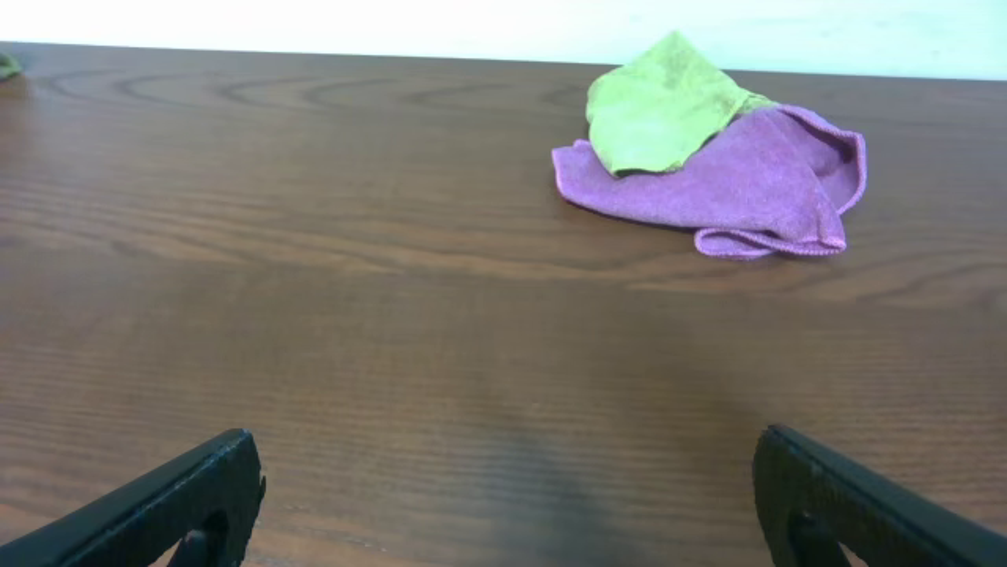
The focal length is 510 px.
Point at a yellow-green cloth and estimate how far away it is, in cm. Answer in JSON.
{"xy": [666, 101], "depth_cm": 41.4}
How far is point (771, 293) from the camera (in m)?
0.315
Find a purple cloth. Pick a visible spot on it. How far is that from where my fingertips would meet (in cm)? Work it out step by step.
Where the fingertips would meet: pixel (497, 468), depth ≈ 9.5 cm
Purple cloth: pixel (763, 189), depth ≈ 31.6 cm
Ahead = object depth - fingertip depth = 31.6 - 9.5 = 22.1 cm
Right of the fingertips ≈ 16.5 cm
Down from the fingertips ≈ -9.1 cm
Total distance = sqrt(ahead^2 + right^2 + down^2) = sqrt(22.1^2 + 16.5^2 + (-9.1)^2) = 29.0 cm
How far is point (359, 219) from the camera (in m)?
0.367
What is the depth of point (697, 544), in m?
0.214
